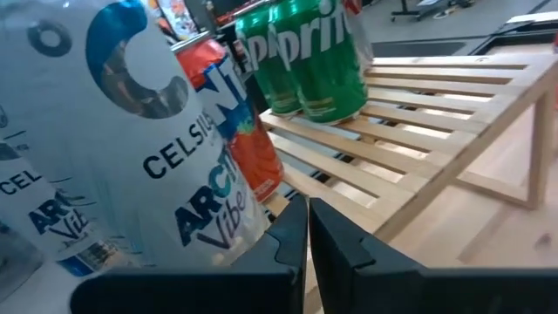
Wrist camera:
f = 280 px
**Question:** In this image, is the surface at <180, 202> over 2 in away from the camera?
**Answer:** yes

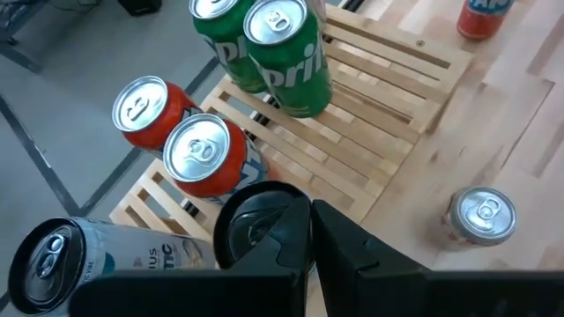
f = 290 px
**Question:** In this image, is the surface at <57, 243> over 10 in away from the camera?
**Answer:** no

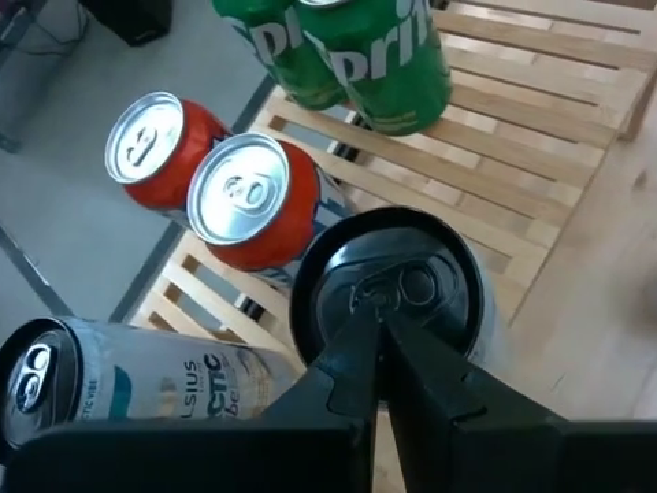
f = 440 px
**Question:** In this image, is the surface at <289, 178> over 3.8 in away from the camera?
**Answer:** yes

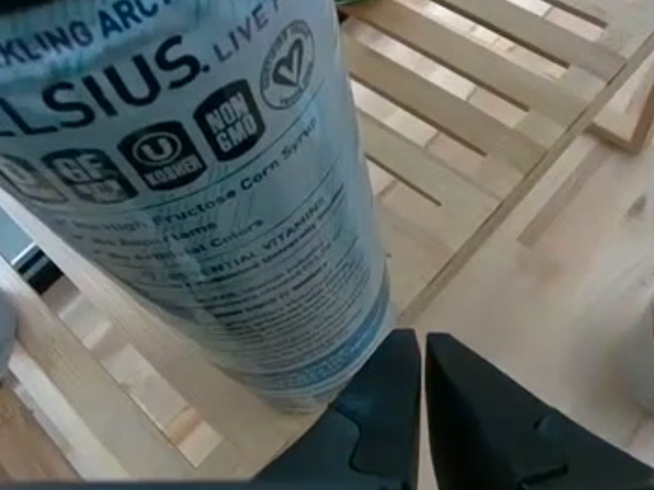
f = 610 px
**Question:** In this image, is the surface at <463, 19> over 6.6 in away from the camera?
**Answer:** yes

